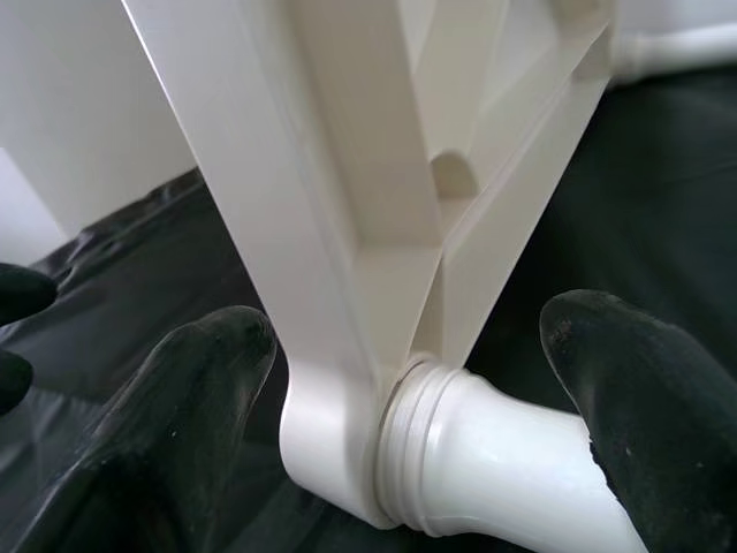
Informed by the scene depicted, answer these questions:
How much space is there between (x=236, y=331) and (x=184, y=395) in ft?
0.071

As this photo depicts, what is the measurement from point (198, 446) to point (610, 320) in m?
0.070

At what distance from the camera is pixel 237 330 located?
0.288 feet

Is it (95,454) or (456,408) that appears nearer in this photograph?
(95,454)

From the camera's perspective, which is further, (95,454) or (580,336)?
(580,336)

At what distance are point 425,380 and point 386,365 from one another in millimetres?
13

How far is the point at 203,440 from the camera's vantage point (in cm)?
6.8

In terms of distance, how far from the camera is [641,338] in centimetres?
7.1

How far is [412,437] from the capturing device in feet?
0.436

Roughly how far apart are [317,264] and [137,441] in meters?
0.072

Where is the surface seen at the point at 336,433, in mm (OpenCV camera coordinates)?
(-10, 50, 142)

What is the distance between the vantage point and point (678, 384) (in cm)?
6.3

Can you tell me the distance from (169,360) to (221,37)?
2.82 inches

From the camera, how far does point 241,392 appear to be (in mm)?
85

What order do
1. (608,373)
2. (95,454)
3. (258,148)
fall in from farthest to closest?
(258,148) > (608,373) > (95,454)

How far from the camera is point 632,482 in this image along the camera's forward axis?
0.072m

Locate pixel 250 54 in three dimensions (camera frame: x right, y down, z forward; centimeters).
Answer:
(-2.6, -4.8, 10.2)

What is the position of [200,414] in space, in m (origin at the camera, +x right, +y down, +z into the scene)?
(-0.025, 0.021, 0.069)

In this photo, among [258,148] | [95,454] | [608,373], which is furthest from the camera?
[258,148]

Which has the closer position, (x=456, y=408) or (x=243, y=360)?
(x=243, y=360)

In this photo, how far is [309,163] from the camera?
0.112 meters

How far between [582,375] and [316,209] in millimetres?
70

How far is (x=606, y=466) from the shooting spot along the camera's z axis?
0.261 feet
